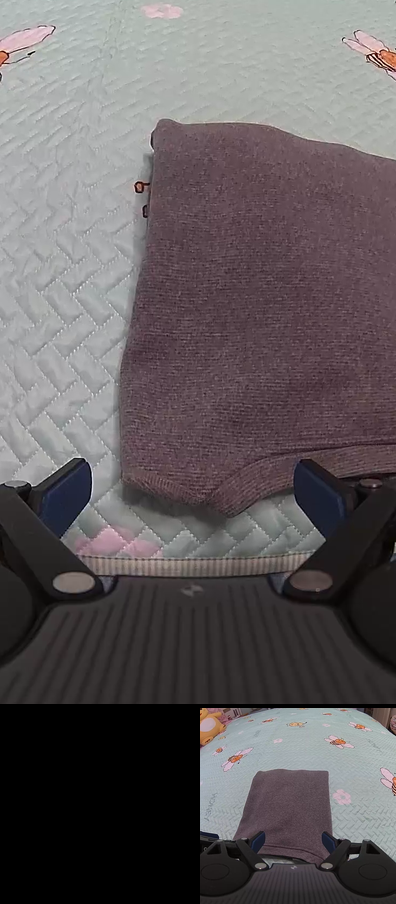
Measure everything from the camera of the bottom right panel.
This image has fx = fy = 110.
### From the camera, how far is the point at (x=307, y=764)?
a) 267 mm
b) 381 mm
b

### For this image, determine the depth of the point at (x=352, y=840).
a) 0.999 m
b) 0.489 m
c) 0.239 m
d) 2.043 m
c

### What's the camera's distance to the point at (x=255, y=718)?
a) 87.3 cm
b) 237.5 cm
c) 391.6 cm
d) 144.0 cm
a

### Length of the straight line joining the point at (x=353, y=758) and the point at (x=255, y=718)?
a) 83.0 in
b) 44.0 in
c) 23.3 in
b

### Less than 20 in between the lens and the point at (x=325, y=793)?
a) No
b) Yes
b

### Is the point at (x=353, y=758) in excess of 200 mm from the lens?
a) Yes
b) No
a

